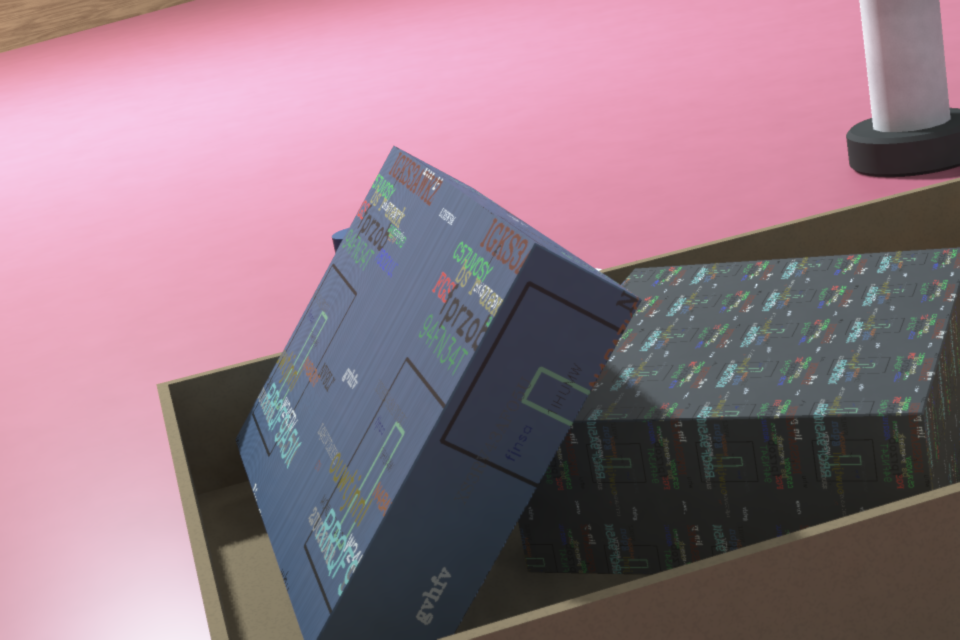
**Question:** how far away is the box @ 756,410 from the camera in this shot
Use mm.
**Answer:** The distance from the camera to the box @ 756,410 is 686 mm.

**Question:** What depth does the camera see the surface at 455,165 at? Use mm.
**Answer:** Measured from the camera, the surface at 455,165 is 1725 mm away.

**Question:** Guess how far the surface at 923,5 is from the lens. Use mm.
**Answer:** From where the picture was taken, the surface at 923,5 is about 1304 mm away.

**Question:** Pick the farther one: the surface at 784,310 or the surface at 900,485.
**Answer:** Of the pair the surface at 784,310 and the surface at 900,485, the one farther out is the surface at 784,310.

